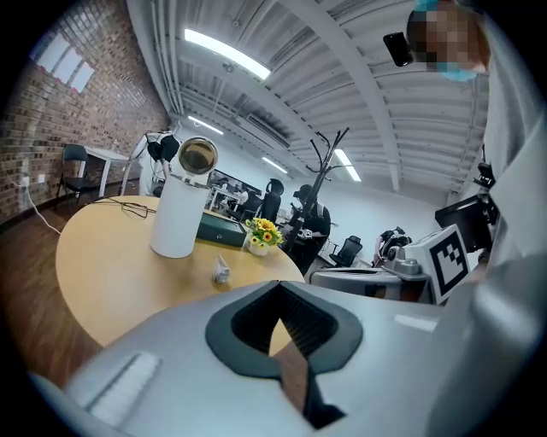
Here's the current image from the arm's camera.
(1) depth of the spot at column 350, row 310
(in centimetres)
Solution: 5.1 centimeters
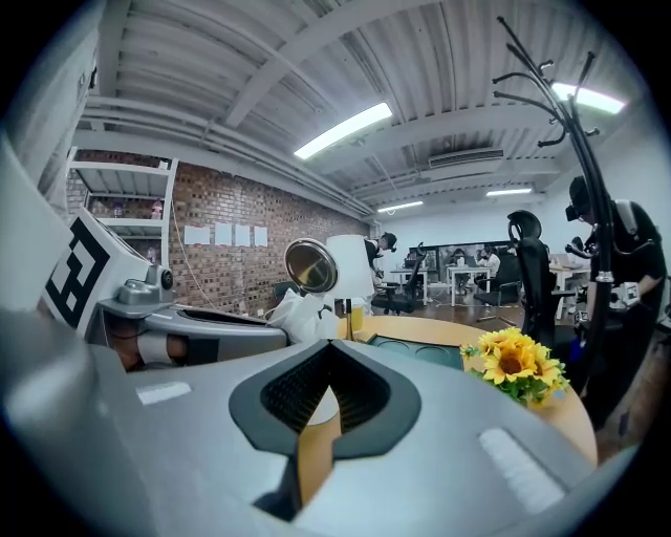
(2) depth of the spot at column 351, row 242
(in centimetres)
Solution: 43.3 centimeters
